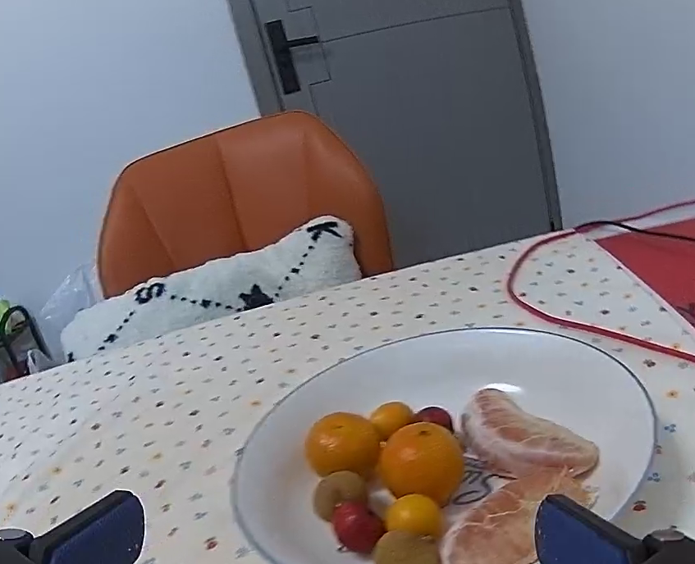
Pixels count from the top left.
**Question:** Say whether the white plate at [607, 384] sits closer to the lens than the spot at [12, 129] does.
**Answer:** yes

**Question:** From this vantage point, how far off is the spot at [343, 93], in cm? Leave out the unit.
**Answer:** 186.8

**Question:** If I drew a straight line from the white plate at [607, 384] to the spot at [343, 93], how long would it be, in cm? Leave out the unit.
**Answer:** 170.8

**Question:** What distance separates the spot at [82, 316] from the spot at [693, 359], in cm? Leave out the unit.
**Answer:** 84.7

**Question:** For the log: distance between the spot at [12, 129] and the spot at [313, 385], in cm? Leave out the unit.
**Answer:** 192.4

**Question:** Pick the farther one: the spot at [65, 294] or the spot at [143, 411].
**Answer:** spot at [65, 294]

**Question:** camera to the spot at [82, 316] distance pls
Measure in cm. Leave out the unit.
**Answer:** 90.0

